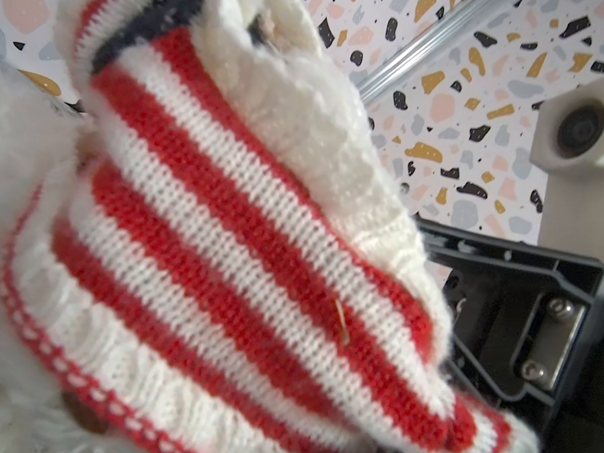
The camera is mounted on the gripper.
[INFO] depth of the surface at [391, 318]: 3.0 inches
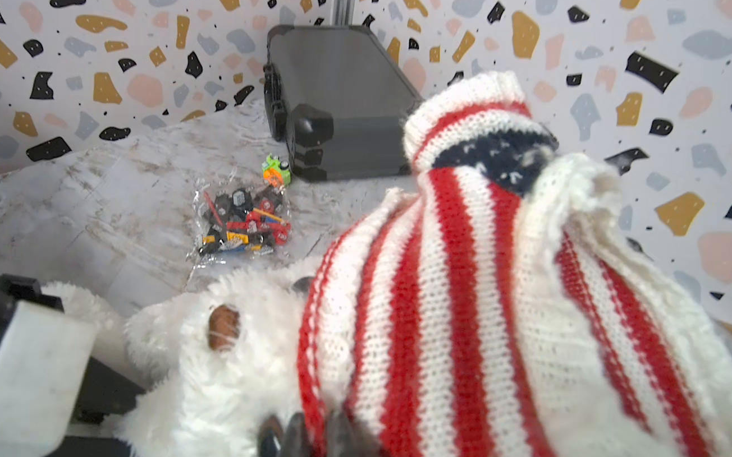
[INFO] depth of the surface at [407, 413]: 3.4 inches
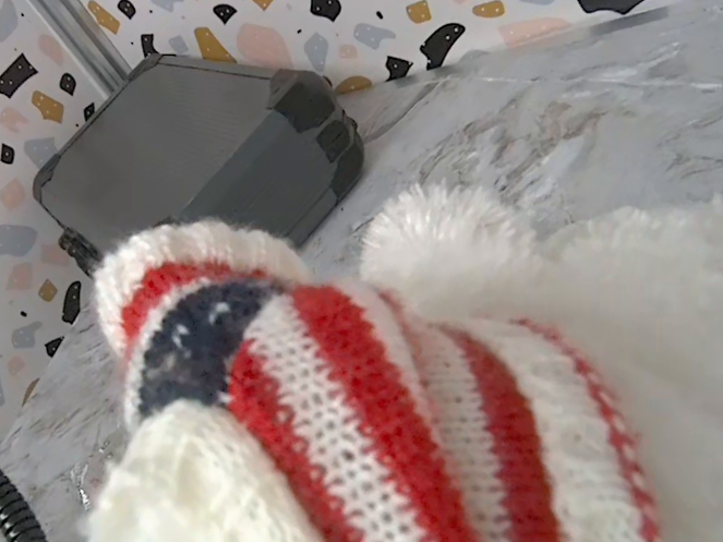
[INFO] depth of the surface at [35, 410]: 26.4 inches
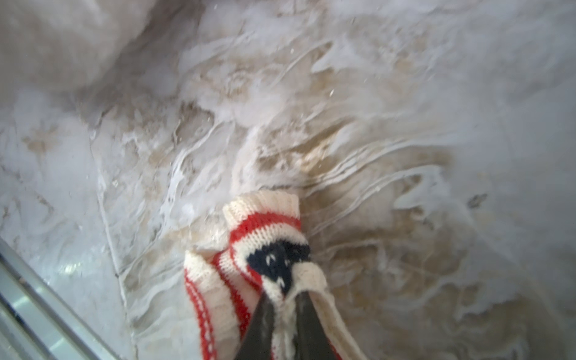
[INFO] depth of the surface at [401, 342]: 4.5 inches
